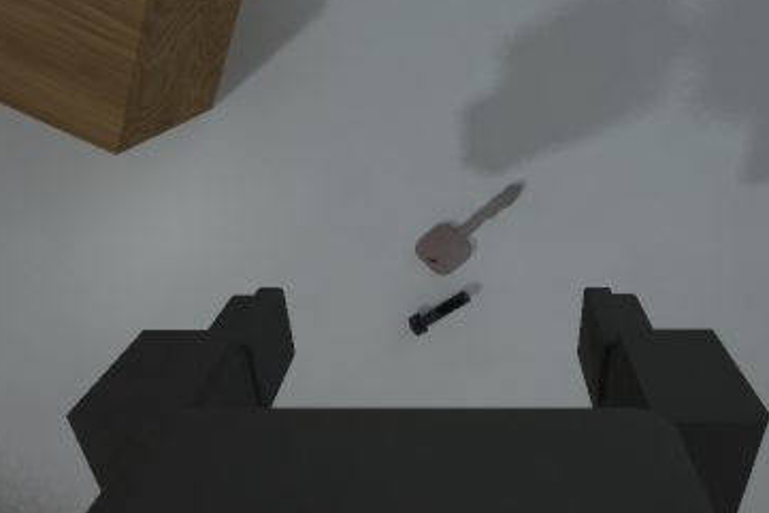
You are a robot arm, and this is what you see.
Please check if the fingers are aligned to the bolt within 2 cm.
no
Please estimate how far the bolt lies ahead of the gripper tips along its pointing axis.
6 cm
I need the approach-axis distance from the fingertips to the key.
7 cm
